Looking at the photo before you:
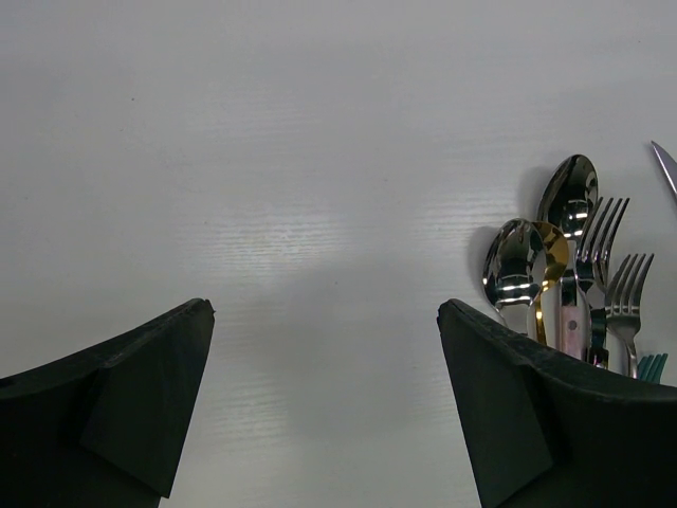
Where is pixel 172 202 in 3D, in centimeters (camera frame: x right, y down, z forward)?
(-10.5, -3.6, 25.6)

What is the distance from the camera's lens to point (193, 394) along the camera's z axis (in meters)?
0.13

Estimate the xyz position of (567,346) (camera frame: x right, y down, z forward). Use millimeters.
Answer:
(146, 56, 265)

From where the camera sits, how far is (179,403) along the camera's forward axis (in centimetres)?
12.0

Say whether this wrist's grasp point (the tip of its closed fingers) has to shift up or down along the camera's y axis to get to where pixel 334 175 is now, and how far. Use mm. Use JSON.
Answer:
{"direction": "up", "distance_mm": 70}

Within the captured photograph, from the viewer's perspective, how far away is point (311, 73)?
26.4cm

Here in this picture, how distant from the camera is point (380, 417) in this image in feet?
0.86

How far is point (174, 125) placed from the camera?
25.7 cm

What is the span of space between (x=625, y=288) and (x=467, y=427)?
0.716ft

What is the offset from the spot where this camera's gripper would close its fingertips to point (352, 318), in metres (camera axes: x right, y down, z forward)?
(0.013, 0.021, 0.114)

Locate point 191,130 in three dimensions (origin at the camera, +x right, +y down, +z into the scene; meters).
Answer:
(-0.094, -0.081, 0.258)

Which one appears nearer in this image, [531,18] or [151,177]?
[151,177]

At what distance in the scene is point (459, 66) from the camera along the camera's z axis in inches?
10.69

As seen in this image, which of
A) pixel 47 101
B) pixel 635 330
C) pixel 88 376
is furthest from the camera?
pixel 635 330

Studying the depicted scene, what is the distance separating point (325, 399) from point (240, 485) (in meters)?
0.07

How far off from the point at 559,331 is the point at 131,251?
278mm

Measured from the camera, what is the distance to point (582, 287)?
0.890ft

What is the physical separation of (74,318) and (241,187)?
0.424 feet

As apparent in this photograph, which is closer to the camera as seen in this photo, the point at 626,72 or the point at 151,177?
the point at 151,177

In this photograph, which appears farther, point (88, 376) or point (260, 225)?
point (260, 225)

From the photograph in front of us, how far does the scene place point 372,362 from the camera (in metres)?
0.26

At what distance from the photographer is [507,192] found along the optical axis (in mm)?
273

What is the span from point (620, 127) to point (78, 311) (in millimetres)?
373

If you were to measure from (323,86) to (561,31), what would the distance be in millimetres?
167

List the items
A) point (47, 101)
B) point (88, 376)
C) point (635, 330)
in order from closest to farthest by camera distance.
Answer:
point (88, 376), point (47, 101), point (635, 330)

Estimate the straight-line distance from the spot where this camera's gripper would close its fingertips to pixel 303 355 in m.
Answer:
0.12

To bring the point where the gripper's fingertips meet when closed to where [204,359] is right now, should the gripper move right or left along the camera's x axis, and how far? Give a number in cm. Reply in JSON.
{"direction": "left", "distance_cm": 4.2}
